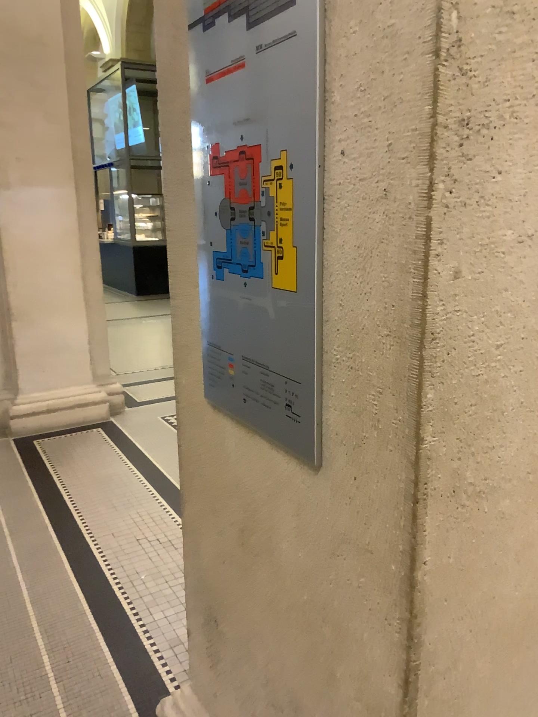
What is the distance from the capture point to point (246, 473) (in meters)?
1.18

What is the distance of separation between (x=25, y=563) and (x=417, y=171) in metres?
2.68

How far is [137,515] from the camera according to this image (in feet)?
10.4

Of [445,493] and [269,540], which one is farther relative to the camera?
[269,540]

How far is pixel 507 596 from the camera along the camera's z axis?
3.04 feet

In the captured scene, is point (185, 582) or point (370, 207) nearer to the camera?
point (370, 207)

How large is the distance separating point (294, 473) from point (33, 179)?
3.79 meters

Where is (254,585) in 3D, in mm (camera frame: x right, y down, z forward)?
(-26, 482, 1226)

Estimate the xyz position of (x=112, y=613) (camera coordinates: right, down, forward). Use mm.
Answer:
(-619, 1045, 2375)

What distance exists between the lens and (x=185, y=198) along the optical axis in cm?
130

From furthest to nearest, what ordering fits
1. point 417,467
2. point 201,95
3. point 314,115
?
1. point 201,95
2. point 314,115
3. point 417,467

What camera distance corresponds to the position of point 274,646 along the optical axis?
118 centimetres

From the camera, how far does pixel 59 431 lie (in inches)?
173

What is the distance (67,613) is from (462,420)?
7.04 feet

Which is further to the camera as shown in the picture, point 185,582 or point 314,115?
point 185,582

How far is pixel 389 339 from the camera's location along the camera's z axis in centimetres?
76

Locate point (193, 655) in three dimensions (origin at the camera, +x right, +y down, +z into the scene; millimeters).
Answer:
(-203, 832, 1629)

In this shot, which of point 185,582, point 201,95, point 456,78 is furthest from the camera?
point 185,582

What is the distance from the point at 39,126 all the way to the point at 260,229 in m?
3.71

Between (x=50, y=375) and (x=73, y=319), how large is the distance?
0.45 m

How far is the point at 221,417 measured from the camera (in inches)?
49.0

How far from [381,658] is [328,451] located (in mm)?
307

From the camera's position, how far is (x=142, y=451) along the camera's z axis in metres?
4.01
